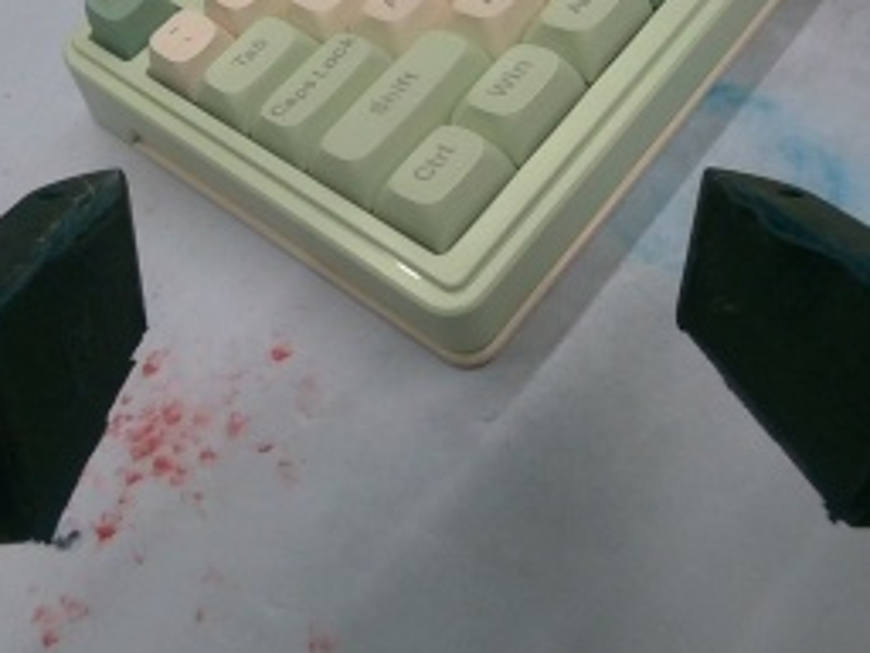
Q: What does the Ctrl key located at <440, 188> measure across in centimeters? Don't use digits.
A: two centimetres
Q: between the Ctrl key located at <440, 188> and the keyboard which is further from camera
A: the keyboard
Q: what is distance between the keyboard located at <419, 39> and the Ctrl key located at <440, 188>
Report lengths in centimeters. Don't use digits.
A: four centimetres
